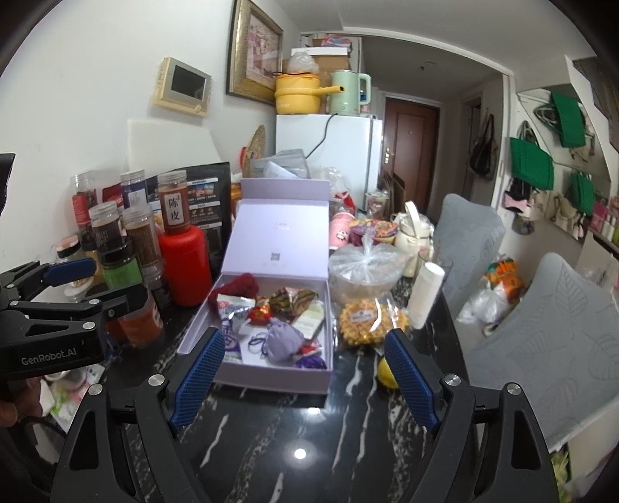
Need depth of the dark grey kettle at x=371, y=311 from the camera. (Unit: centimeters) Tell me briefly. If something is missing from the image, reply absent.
absent
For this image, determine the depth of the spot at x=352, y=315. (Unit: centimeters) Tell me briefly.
Looking through the camera, the spot at x=352, y=315 is about 40.4 centimeters away.
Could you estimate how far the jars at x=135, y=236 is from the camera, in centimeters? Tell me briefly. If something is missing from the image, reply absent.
The z-distance from the camera to the jars at x=135, y=236 is 32.7 centimeters.
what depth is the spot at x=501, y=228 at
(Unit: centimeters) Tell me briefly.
From the lens, the spot at x=501, y=228 is about 47.3 centimeters away.
